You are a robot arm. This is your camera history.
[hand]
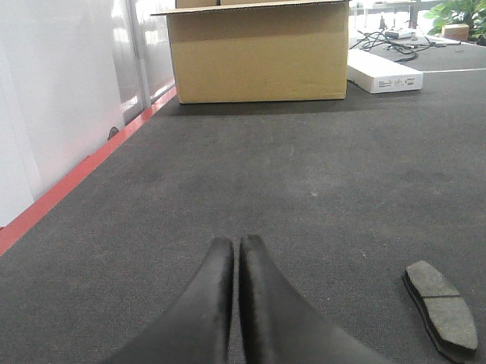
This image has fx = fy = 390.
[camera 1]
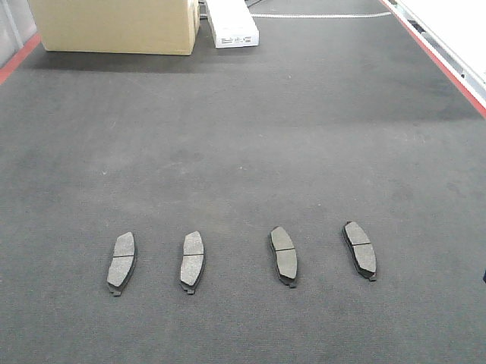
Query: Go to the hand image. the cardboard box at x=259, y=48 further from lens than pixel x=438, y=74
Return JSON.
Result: {"value": false}
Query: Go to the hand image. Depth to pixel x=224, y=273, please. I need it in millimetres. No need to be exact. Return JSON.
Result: {"value_mm": 94}
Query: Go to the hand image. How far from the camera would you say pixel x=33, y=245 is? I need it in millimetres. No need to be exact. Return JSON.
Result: {"value_mm": 466}
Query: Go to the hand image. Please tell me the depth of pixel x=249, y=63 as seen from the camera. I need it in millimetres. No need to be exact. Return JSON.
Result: {"value_mm": 1011}
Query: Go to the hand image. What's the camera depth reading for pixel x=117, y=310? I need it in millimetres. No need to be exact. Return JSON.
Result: {"value_mm": 359}
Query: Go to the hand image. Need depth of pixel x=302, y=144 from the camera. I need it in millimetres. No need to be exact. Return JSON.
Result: {"value_mm": 724}
